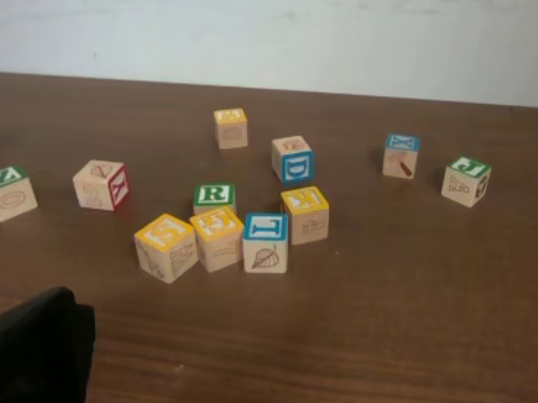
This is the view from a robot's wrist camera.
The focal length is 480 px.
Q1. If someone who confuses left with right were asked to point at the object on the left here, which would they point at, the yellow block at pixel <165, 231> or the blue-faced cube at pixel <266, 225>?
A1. the blue-faced cube

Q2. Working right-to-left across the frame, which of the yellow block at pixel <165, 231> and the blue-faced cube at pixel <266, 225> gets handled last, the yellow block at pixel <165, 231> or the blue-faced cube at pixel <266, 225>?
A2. the yellow block

